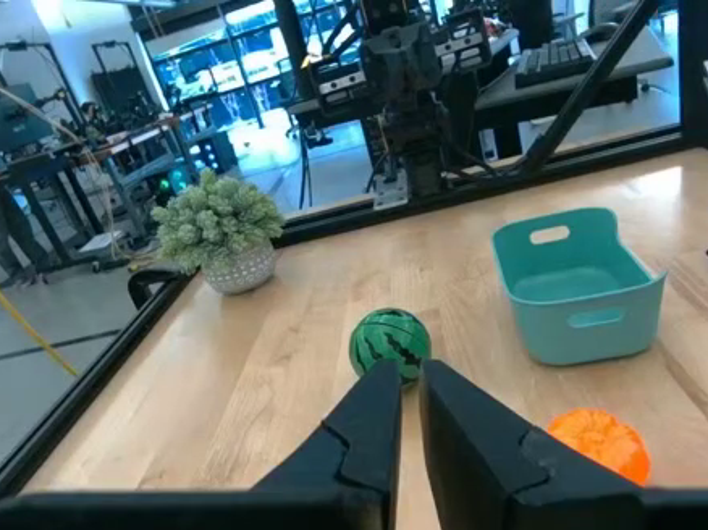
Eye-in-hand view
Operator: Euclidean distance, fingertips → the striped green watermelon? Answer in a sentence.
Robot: The gap between the jaw tips and the striped green watermelon is about 0.256 m.
